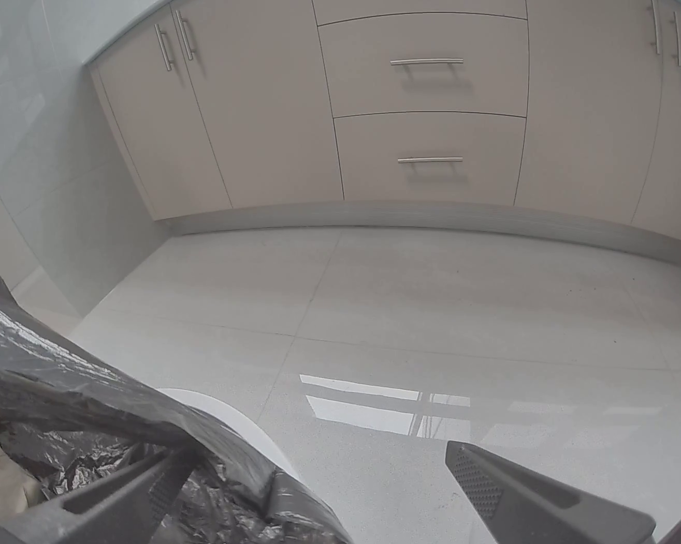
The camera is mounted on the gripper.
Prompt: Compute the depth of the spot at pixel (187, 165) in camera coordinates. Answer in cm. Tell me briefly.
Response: From where the picture was taken, the spot at pixel (187, 165) is about 77.7cm away.

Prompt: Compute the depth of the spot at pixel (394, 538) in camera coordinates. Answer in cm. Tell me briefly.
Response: From where the picture was taken, the spot at pixel (394, 538) is about 21.8cm away.

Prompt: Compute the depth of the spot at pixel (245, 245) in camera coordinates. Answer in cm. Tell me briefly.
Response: From where the picture was taken, the spot at pixel (245, 245) is about 86.1cm away.

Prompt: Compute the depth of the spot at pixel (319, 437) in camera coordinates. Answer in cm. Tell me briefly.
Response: From where the picture was taken, the spot at pixel (319, 437) is about 33.8cm away.

